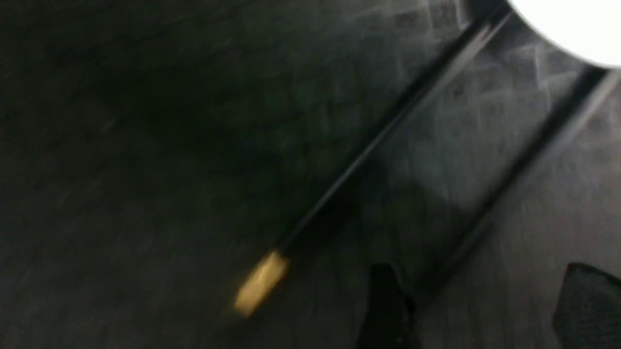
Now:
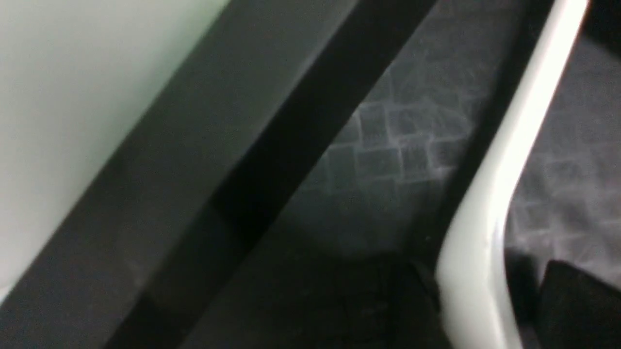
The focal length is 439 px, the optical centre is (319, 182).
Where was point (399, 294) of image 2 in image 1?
on the gripper
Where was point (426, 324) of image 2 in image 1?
on the gripper
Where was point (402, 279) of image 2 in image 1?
on the gripper
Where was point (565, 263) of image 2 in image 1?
on the gripper
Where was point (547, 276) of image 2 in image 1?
on the gripper
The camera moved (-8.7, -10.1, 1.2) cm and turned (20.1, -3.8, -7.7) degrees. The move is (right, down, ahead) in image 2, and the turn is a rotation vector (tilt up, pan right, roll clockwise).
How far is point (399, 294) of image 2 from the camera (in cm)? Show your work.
Match in image 1: it moves with the camera, so can't triangulate
Estimated depth ≈ 9.8 cm
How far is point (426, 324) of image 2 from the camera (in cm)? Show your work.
Match in image 1: it moves with the camera, so can't triangulate
Estimated depth ≈ 8.7 cm
